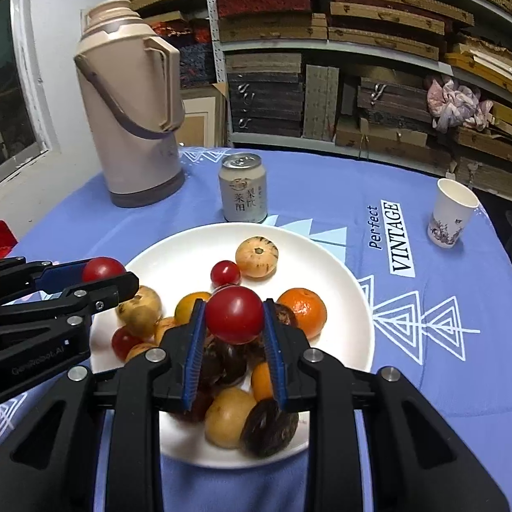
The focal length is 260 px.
Looking from the bottom of the picture upward, is the beige thermos jug at (x=128, y=68) seen earlier than the tomato at (x=235, y=310)? Return JSON. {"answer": "no"}
Would the tomato at (x=235, y=310) take up less of the picture if it were relocated to the beige thermos jug at (x=128, y=68)'s position? Return JSON. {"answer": "yes"}
A time-of-flight sensor at the camera times light round trips. Which gives the shorter round trip: the drink can at (x=242, y=176) or the tomato at (x=235, y=310)? Return JSON. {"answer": "the tomato"}
If this photo were rotated 180 degrees, would the white plate at (x=177, y=265) end up left of centre? Return JSON. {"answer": "no"}
Suppose someone exchanges the positions of the drink can at (x=242, y=176) and the beige thermos jug at (x=128, y=68); where would the beige thermos jug at (x=128, y=68) sit relative to the drink can at (x=242, y=176) in the photo, left or right? Return JSON. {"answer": "right"}
If the gripper were directly over the tomato at (x=235, y=310) but should be over the beige thermos jug at (x=128, y=68), which way should it shift to correct the error, left or right? Return JSON. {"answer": "left"}
